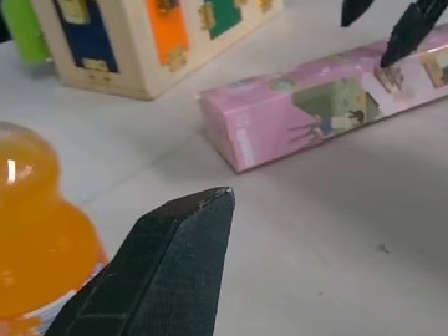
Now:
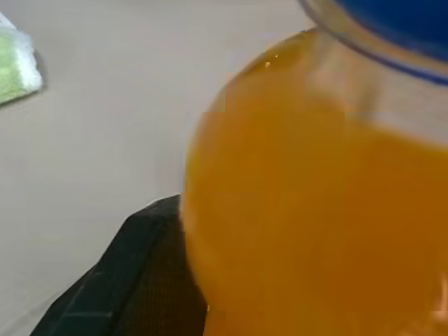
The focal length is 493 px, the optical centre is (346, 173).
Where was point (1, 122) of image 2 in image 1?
out of view
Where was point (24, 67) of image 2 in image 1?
out of view
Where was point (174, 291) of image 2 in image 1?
on the gripper
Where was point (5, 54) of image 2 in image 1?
out of view
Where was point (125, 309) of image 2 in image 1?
on the gripper
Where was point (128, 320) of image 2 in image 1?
on the gripper
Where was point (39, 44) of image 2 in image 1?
out of view
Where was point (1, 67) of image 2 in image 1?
out of view
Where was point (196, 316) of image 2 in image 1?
on the gripper
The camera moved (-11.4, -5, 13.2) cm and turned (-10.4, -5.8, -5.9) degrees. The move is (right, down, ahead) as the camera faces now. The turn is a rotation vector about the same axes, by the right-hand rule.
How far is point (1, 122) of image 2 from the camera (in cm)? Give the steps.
Same point in image 1: out of view, so can't triangulate
Depth by eye ~ 23.9 cm
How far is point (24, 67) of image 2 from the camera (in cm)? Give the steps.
Same point in image 1: out of view, so can't triangulate
Depth by eye ~ 24.4 cm
